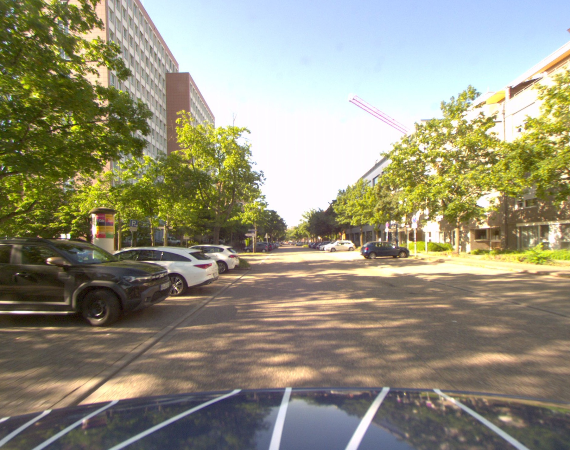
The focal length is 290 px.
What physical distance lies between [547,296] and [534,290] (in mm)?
753

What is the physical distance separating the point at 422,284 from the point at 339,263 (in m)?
9.50

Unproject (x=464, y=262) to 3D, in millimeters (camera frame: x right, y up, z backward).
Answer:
(10726, -2239, -16855)

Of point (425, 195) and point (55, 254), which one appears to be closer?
point (55, 254)

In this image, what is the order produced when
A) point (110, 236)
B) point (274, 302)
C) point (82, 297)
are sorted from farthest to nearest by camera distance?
point (110, 236) → point (274, 302) → point (82, 297)

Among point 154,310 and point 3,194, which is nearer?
point 154,310

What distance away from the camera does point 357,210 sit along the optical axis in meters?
37.6

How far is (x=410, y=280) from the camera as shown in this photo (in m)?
11.6

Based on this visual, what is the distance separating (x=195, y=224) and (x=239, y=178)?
25.7m

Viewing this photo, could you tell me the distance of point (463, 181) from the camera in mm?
17624

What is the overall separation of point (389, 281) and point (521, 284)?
4.26 meters

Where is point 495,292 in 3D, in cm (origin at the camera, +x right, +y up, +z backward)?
(635, -204, -845)

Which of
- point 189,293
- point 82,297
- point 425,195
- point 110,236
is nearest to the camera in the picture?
point 82,297

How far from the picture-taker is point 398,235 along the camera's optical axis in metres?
42.4

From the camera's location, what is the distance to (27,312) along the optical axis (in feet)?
16.7

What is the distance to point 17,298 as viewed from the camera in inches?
200

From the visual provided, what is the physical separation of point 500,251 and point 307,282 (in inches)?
761

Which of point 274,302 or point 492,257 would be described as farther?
point 492,257

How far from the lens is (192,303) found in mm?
7876

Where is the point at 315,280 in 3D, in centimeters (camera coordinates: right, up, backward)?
(131, -235, -1209)

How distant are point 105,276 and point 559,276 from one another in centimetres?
1430

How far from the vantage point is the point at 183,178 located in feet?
59.1

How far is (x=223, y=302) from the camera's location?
815 cm
